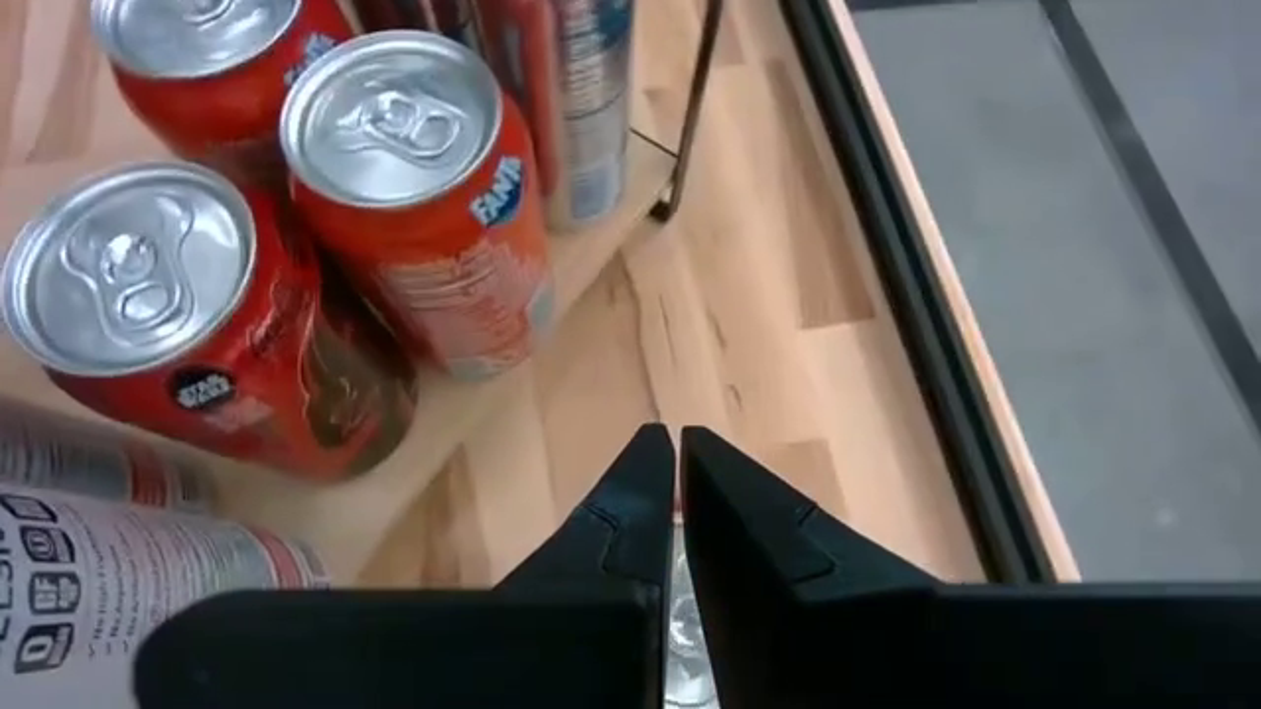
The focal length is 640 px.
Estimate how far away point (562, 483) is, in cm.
29.4
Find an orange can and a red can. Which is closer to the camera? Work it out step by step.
Orange can: pixel (404, 136), depth ≈ 15.9 cm
Red can: pixel (182, 316), depth ≈ 13.8 cm
Depths: 13.8 < 15.9
Answer: red can
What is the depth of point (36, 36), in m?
0.38
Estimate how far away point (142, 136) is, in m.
0.35
